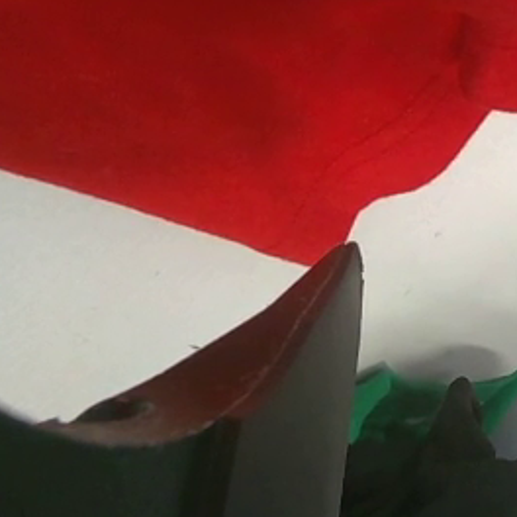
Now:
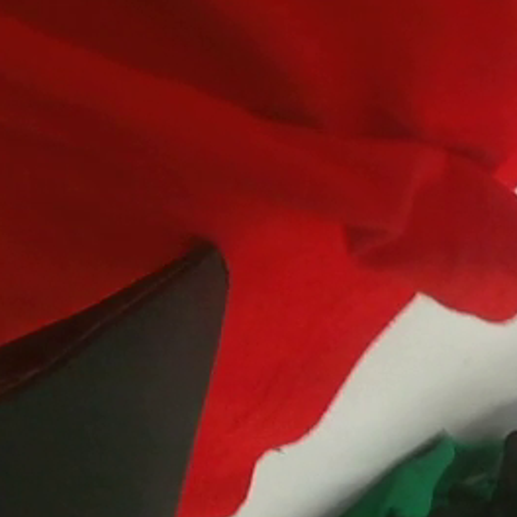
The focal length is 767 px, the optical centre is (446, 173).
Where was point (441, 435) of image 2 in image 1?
[380, 367]
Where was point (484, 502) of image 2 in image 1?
[417, 441]
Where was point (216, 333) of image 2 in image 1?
on the gripper
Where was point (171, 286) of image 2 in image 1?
on the gripper
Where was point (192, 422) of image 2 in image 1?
on the gripper
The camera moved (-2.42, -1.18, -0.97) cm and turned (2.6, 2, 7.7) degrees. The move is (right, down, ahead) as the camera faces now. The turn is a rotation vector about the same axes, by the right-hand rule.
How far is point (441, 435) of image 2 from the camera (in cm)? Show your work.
Match in image 1: (380, 367)
Lens distortion: small
Without the rotation = (380, 367) rotated by (-2.6, -2, -7.7) degrees = (381, 414)
Disparity in x = 381 - 441 = -60 px
Pixels from centre = 381 - 446 = -65 px
Depth = (focal length · move right - pixels from centre · move ahead) / disparity = (767 · (-2.42) - (-65) · (-0.97)) / (-60) = (-1856.14 - 63.05) / (-60) = -1919.19 / (-60) = 32.0 cm
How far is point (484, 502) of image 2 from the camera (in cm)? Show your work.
Match in image 1: (417, 441)
Lens distortion: small
Without the rotation = (417, 441) rotated by (-2.6, -2, -7.7) degrees = (429, 484)
Disparity in x = 429 - 484 = -55 px
Pixels from centre = 429 - 446 = -17 px
Depth = (focal length · move right - pixels from centre · move ahead) / disparity = (767 · (-2.42) - (-17) · (-0.97)) / (-55) = (-1856.14 - 16.49) / (-55) = -1872.63 / (-55) = 34.0 cm
